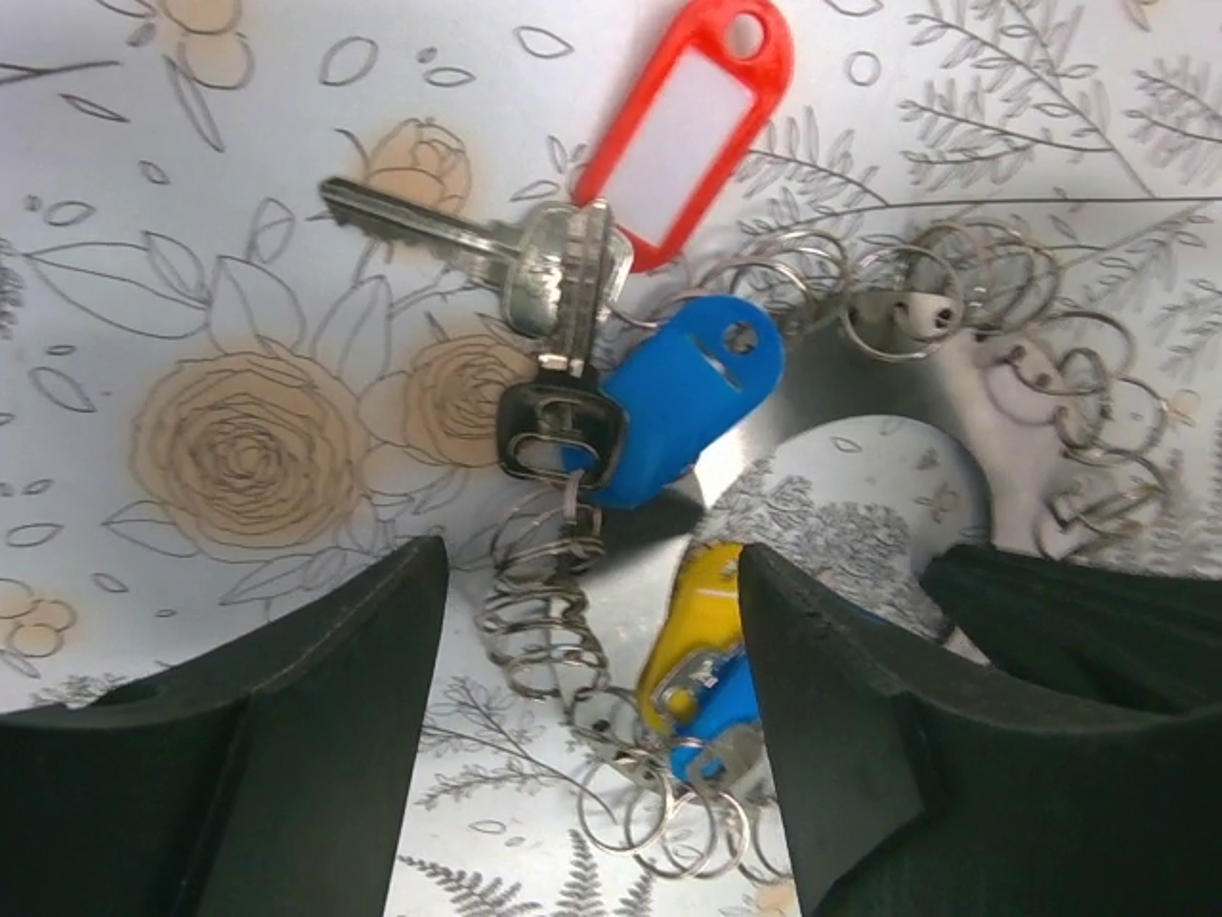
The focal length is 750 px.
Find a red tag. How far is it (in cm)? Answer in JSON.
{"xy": [701, 100], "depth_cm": 12.6}
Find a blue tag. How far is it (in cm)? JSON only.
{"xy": [711, 363], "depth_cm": 13.3}
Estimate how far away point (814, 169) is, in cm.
14.0
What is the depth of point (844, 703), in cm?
8.6
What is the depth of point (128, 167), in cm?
11.2
